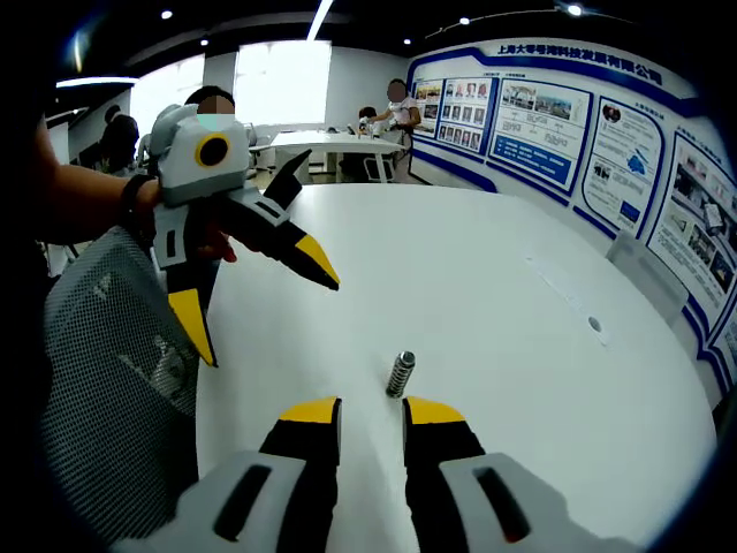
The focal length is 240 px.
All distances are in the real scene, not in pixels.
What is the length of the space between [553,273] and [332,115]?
14.597ft

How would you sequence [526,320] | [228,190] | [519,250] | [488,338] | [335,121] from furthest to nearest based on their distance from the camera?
[335,121], [519,250], [526,320], [488,338], [228,190]

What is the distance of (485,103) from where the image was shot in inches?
82.12

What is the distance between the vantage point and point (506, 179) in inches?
86.75

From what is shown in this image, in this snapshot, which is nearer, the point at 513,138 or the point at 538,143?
the point at 538,143

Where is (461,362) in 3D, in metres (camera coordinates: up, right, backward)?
(-0.084, 0.096, -0.242)

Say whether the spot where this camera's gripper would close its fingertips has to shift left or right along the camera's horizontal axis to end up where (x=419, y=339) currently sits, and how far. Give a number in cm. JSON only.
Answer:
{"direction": "right", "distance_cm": 4.8}

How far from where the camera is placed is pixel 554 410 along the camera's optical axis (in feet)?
0.615

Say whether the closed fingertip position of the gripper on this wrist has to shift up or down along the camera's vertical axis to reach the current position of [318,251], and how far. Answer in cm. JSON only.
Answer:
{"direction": "up", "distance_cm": 8.7}

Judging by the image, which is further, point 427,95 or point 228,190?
point 427,95

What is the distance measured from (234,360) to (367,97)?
4755 millimetres

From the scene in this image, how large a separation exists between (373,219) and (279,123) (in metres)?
4.211

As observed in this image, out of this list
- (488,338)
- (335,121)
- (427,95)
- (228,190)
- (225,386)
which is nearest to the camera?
(228,190)

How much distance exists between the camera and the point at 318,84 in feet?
10.041

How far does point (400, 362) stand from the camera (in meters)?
0.176

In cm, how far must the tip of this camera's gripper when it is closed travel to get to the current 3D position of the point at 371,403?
8.6

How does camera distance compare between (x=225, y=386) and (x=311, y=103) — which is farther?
(x=311, y=103)

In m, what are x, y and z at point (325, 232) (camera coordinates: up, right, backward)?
(0.098, -0.089, -0.441)

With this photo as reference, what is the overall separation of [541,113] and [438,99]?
1.942 meters

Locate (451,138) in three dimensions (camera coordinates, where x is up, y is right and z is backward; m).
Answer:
(2.064, 1.119, -2.869)

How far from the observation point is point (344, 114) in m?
3.574

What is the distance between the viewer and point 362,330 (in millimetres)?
266

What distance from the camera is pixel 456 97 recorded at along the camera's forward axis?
249.2 cm

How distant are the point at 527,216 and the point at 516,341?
0.701 meters

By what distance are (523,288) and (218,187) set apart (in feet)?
1.462

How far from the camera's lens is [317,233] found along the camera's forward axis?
0.435 meters

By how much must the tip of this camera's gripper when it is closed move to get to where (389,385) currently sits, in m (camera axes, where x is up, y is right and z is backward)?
(-0.028, 0.011, -0.078)
